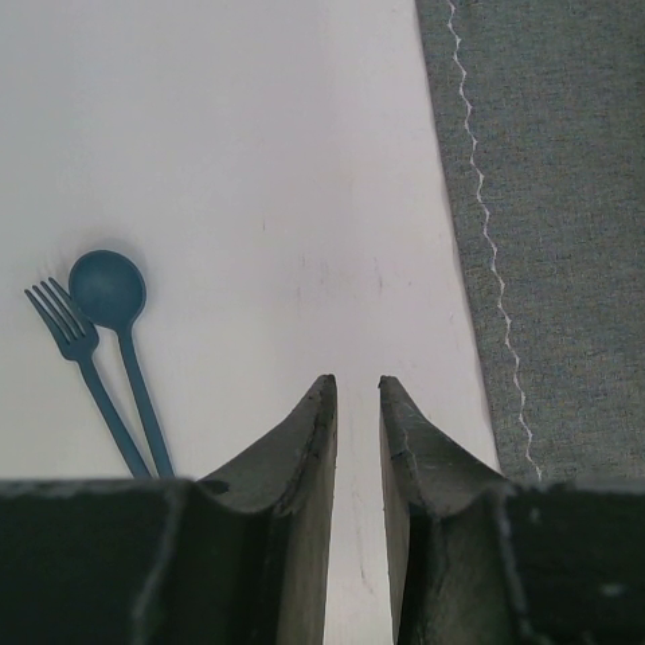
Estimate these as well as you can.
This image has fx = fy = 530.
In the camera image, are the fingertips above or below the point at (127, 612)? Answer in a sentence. The fingertips appear above the point at (127, 612) in the camera image.
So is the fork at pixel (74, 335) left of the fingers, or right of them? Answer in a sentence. Relative to the end effector, the fork at pixel (74, 335) falls on the left.
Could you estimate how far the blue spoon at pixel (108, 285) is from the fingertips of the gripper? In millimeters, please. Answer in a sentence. The separation between the fingertips and the blue spoon at pixel (108, 285) measures 207 millimeters.
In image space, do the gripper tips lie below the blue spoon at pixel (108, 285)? Yes.
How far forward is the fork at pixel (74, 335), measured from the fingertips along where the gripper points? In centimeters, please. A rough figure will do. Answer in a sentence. The along-axis distance from the fingertips to the fork at pixel (74, 335) works out to 11 centimeters.
